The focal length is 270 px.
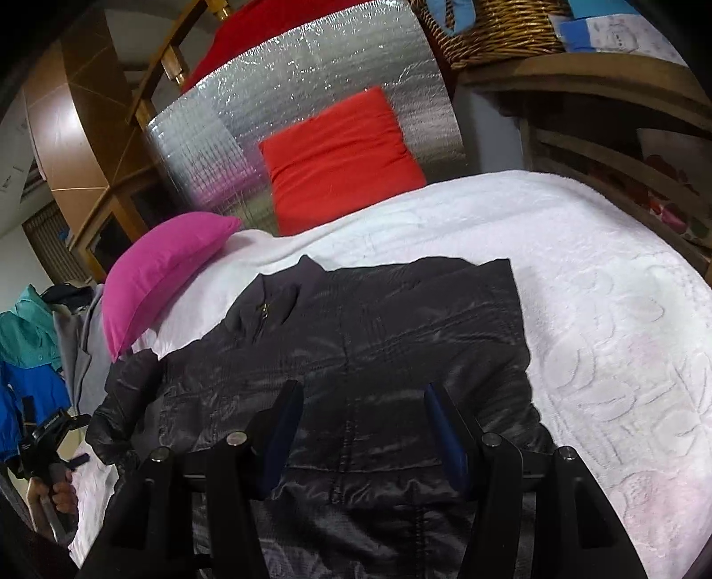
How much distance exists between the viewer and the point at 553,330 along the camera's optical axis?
19.2 centimetres

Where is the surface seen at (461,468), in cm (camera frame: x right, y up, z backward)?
(3.0, -4.6, -6.8)

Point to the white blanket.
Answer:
[601, 313]

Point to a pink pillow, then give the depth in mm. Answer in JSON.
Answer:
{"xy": [165, 268], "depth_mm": 425}

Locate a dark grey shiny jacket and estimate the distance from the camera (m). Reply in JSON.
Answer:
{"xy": [357, 355], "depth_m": 0.218}

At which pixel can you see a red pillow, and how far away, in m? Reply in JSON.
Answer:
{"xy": [337, 161], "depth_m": 0.619}

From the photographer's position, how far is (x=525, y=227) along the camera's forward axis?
0.298 meters

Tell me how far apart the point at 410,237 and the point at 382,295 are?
0.154 m

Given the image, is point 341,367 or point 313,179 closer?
point 341,367

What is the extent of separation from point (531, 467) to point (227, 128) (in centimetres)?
100.0

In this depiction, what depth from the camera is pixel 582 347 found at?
0.170 meters

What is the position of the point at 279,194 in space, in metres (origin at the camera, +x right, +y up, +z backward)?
(-0.221, 0.324, -0.674)

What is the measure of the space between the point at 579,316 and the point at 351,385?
208 millimetres

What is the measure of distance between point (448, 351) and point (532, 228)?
243mm

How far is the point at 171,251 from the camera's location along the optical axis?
42.7 cm

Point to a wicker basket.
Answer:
[499, 26]

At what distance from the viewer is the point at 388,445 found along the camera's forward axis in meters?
0.141

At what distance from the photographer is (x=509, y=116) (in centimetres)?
62.5

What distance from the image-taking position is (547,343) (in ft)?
0.620

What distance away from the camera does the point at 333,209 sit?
2.027 ft

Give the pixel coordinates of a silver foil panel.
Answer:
(312, 75)

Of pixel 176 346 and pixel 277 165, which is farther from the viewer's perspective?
pixel 277 165

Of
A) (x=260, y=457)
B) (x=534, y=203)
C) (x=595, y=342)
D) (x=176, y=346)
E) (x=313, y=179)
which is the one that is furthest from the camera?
(x=313, y=179)
